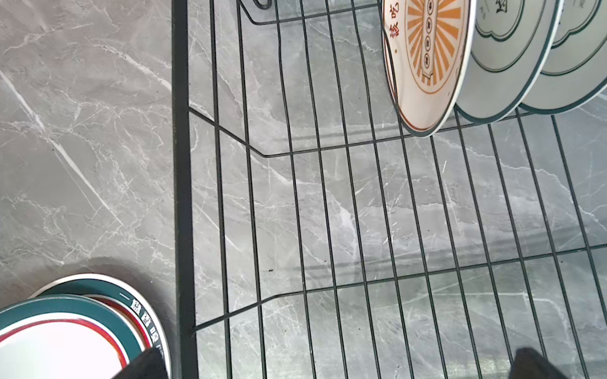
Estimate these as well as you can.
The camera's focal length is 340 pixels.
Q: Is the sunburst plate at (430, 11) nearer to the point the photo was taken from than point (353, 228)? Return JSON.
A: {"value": true}
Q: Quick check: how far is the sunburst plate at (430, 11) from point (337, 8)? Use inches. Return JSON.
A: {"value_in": 6.2}
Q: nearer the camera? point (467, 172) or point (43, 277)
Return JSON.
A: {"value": "point (467, 172)"}
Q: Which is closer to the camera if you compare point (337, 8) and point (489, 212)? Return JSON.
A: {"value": "point (489, 212)"}
